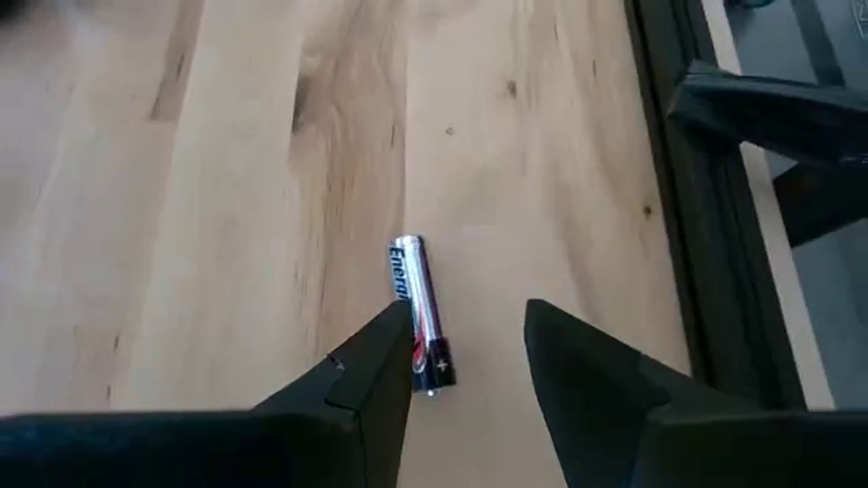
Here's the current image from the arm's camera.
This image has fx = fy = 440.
Query: In the wrist-mounted camera's frame, is an up or a down shift needed to point at the battery @ [431, 366]?
[A] up [B] down
Result: [B]
Query: how far left-right is the battery @ [431, 366] relative to the hand
Result: 1.0 centimeters left
Query: Along the gripper's pointing direction, how far is the fingertip plane from the battery @ [431, 366]?
[A] 3.2 centimeters [B] 1.8 centimeters
Result: [B]
